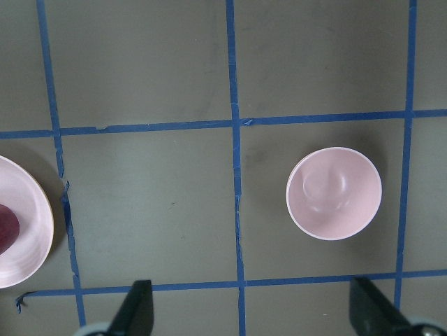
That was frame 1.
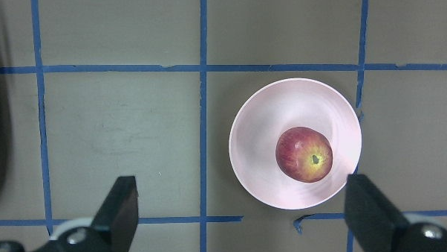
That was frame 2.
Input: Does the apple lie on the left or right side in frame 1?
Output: left
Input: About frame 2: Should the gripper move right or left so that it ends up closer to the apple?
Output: right
